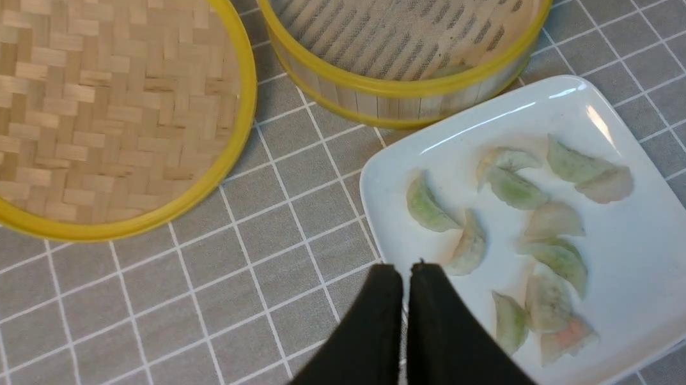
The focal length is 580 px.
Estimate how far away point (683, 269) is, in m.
0.46
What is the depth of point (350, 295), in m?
0.45
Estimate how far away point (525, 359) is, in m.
0.43
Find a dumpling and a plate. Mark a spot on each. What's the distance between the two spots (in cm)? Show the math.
Dumpling: at (426, 211), depth ~ 45.4 cm
Plate: at (656, 285), depth ~ 45.2 cm
Difference across the image ~ 18.8 cm
Depth difference = 45.4 - 45.2 = 0.2 cm
Straight-line distance = sqrt(difference across the image**2 + depth difference**2) = sqrt(18.8**2 + 0.2**2) = 18.8 cm
